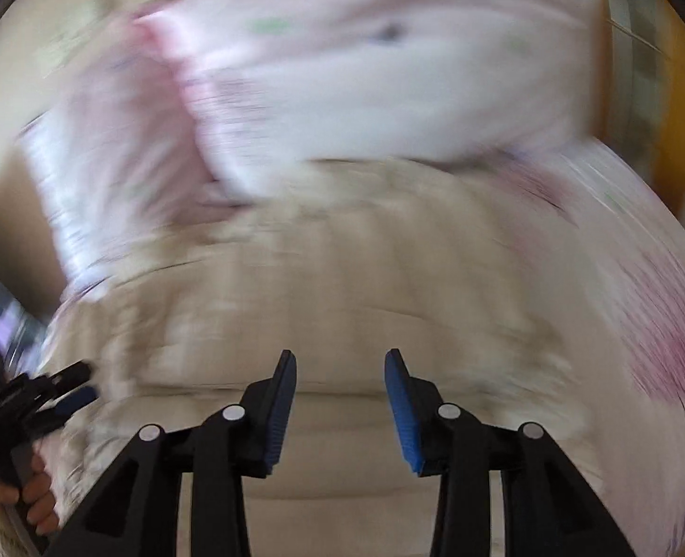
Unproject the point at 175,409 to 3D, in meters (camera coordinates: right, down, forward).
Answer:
(-0.142, 0.110, 0.198)

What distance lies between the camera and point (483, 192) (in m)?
0.301

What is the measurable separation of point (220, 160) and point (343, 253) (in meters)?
0.240

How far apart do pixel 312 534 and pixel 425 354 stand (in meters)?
0.131

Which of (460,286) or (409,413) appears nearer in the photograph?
(409,413)

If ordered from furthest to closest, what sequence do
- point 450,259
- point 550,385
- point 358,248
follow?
point 358,248 > point 450,259 > point 550,385

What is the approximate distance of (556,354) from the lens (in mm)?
149

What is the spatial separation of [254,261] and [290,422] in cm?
16.9

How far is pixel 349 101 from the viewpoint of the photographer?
264mm

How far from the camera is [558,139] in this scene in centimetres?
28.8

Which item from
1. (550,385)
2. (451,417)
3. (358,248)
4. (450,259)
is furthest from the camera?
(358,248)

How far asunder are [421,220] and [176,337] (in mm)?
260

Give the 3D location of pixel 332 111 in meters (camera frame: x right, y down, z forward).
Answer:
(-0.010, -0.180, 0.275)

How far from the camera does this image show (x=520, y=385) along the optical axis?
14.8cm

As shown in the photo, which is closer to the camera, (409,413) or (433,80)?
(409,413)

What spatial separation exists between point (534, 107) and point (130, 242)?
57.7cm

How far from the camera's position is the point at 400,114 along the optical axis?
269 millimetres

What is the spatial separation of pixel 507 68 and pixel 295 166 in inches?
10.81

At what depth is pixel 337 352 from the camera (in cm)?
18.3

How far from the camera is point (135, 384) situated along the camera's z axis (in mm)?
227

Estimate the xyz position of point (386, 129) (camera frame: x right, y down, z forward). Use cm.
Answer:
(4.8, -16.3, 28.4)

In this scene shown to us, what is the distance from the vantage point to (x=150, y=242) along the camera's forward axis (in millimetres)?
327

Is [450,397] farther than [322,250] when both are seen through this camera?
No
